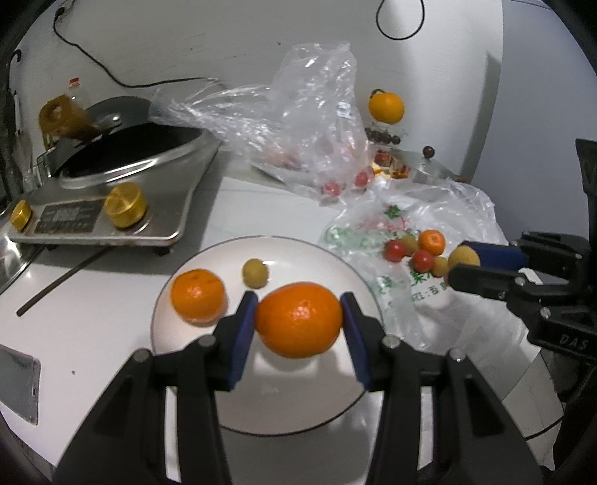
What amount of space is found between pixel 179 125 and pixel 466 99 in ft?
3.212

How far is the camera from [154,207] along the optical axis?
0.178 meters

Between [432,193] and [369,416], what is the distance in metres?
0.304

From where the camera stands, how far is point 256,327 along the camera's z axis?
107 millimetres

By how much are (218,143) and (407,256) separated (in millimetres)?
320

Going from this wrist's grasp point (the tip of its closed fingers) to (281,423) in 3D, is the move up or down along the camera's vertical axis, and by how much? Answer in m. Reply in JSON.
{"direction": "down", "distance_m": 0.075}

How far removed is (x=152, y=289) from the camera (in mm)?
195

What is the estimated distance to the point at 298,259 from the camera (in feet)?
0.731

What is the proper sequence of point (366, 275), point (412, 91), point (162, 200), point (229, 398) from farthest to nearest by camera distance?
1. point (412, 91)
2. point (366, 275)
3. point (162, 200)
4. point (229, 398)

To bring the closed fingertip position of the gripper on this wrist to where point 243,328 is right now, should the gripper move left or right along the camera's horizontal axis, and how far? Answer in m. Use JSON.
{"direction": "left", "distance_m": 0.022}

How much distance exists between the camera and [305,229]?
30.4 cm

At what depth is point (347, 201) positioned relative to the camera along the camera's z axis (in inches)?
13.89

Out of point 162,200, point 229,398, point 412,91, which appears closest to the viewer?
point 229,398

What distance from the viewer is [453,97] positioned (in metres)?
0.577

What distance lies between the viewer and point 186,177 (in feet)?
0.708

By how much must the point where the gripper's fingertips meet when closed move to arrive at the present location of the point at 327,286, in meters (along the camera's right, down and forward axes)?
(0.029, 0.008, 0.081)

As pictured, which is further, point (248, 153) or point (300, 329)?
point (248, 153)

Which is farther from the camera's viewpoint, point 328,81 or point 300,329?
point 328,81

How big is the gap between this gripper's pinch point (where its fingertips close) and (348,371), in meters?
0.073

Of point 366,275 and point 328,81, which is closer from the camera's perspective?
point 366,275

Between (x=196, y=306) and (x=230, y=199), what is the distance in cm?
22.7

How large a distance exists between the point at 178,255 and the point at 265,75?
1.676 ft

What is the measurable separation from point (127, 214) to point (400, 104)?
0.616 m

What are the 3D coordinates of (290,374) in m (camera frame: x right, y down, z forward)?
(-0.004, 0.098, 0.148)

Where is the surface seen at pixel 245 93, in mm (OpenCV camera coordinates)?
(-101, -289, 374)

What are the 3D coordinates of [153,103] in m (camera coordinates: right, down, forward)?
(-0.239, -0.229, 0.273)

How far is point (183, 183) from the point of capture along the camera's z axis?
0.670ft
